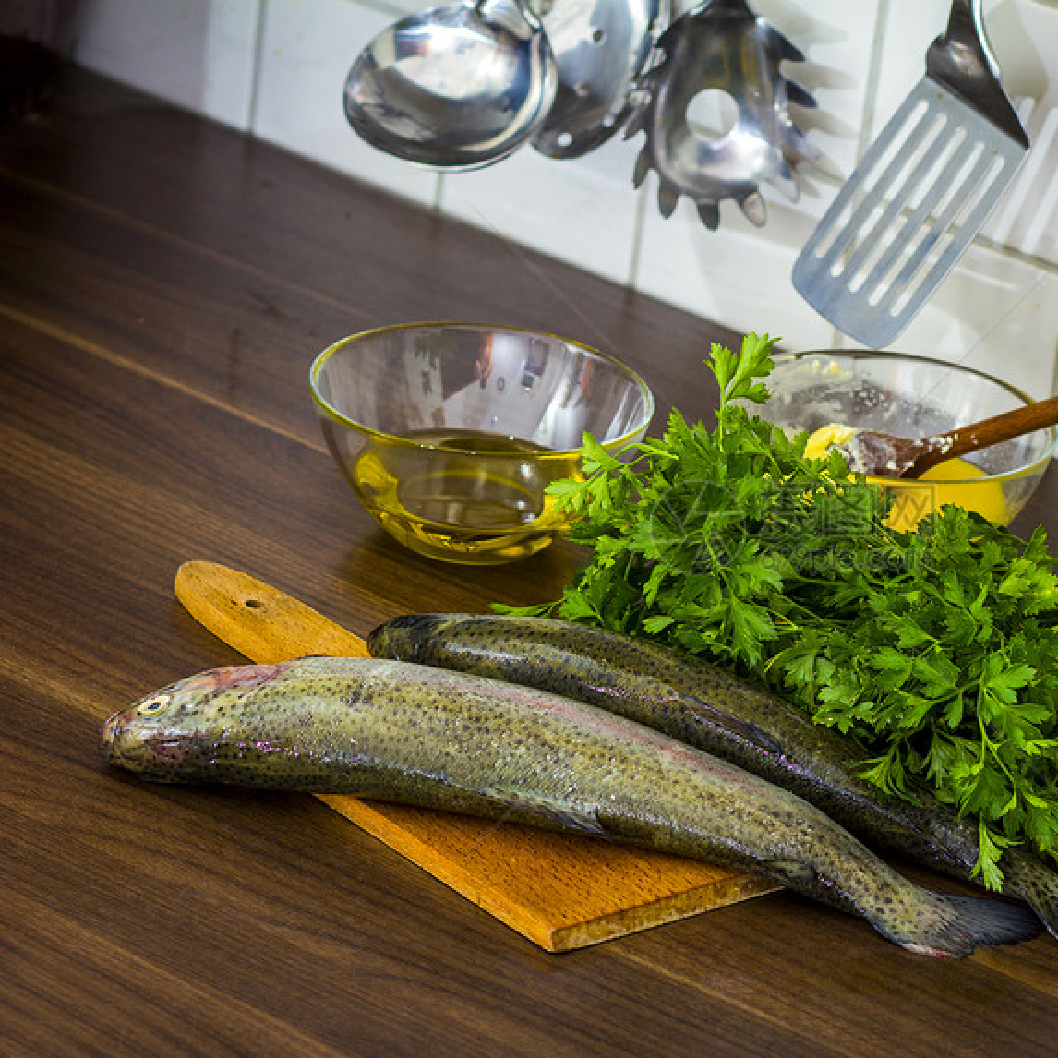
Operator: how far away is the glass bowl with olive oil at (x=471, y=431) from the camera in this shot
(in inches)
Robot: That's 42.6 in.
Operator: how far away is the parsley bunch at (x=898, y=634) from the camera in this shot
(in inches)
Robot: That's 34.4 in.
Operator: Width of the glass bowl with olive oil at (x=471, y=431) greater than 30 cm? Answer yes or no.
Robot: no
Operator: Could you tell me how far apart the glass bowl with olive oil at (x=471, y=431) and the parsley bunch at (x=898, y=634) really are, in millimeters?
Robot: Close to 276 mm.
